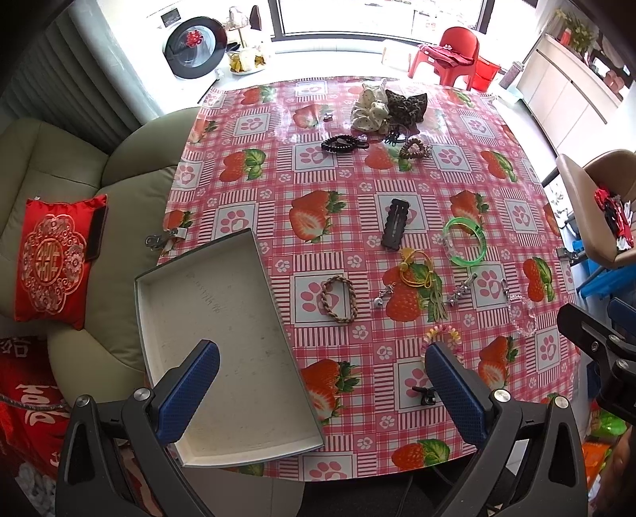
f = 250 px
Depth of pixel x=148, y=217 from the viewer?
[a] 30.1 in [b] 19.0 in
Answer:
b
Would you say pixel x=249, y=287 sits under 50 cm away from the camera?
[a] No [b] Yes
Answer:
b
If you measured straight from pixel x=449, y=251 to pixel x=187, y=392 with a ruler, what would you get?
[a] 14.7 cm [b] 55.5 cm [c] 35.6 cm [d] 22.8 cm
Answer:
c
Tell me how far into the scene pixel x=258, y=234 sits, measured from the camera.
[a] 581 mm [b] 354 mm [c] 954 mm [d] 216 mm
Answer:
b
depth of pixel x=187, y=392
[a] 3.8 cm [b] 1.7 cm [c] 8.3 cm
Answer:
c
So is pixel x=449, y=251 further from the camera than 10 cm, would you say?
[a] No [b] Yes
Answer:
b
